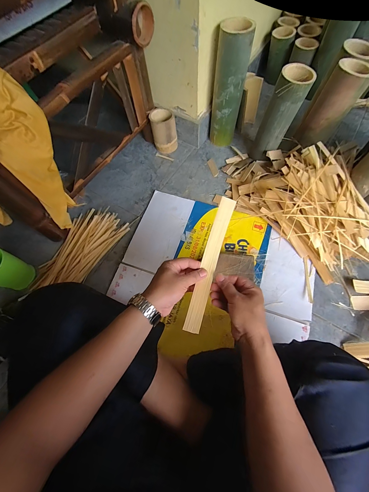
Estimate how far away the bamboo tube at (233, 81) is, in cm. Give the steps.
Edge pixels: (239, 16), (220, 146)
Actual size ≈ 42.3 cm
Size in the image = √((239 - 220)² + (146 - 16)²) = 131 px
Focal length ≈ 210 px
Distance from the camera = focal length × actual size / size in the image = 210 × 42.3 / 131 = 67.8 cm
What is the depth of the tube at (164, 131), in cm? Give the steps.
Edge pixels: (159, 107), (169, 154)
Actual size ≈ 17.3 cm
Size in the image = √((169 - 159)² + (154 - 107)²) = 48 px
Distance from the camera = focal length × actual size / size in the image = 210 × 17.3 / 48 = 75.7 cm
